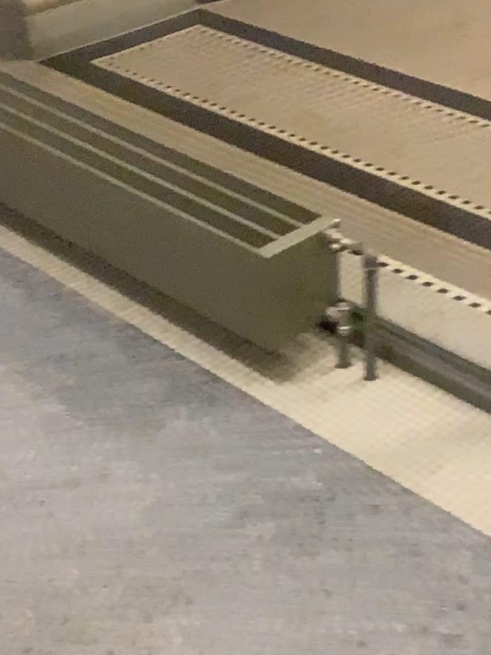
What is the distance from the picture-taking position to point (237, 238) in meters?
2.23

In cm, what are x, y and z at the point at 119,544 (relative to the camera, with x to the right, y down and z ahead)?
(-20, 35, 195)

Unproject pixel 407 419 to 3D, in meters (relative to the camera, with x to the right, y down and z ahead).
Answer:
(0.30, 0.17, 2.20)

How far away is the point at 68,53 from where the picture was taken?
3828 millimetres

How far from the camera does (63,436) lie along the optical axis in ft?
7.19

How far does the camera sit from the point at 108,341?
245 cm

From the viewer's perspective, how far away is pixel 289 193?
306 centimetres

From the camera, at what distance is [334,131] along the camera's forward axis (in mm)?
3317

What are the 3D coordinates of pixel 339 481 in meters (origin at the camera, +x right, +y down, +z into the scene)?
(0.16, 0.27, 2.06)

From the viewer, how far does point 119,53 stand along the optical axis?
12.6 feet

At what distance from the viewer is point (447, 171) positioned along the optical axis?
3081 mm

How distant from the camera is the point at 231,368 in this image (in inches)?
92.3
